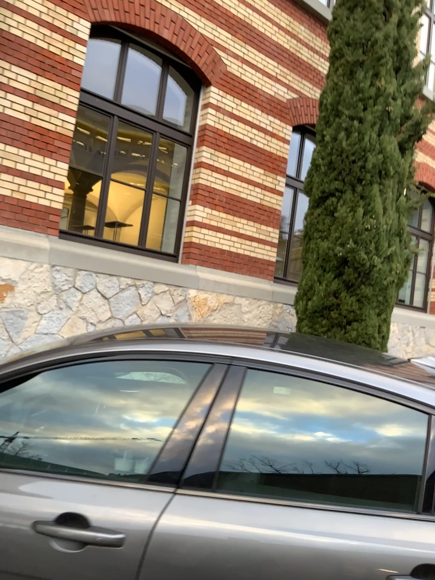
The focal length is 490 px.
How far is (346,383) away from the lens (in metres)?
1.47

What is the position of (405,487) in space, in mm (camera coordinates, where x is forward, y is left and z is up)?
(1379, -536, -577)

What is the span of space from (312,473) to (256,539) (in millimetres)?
236

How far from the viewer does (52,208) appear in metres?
5.00

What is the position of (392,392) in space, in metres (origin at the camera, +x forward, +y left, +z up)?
(1.47, -0.53, -0.33)

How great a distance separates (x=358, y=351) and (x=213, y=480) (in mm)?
664

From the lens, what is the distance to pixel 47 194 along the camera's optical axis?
4.97 m

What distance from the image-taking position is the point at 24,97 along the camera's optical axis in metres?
4.80

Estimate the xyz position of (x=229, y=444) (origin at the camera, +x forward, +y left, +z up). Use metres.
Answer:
(1.41, -0.04, -0.46)

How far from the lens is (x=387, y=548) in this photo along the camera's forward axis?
4.00 feet

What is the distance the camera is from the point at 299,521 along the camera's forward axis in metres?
1.26

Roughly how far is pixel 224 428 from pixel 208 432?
2.1 inches

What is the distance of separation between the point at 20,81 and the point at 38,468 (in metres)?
4.42

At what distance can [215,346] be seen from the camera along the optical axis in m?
1.56

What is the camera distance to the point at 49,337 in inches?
191

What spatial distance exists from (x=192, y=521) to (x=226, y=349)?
503 millimetres

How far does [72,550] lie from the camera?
1285 millimetres

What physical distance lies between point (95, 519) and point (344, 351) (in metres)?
0.93
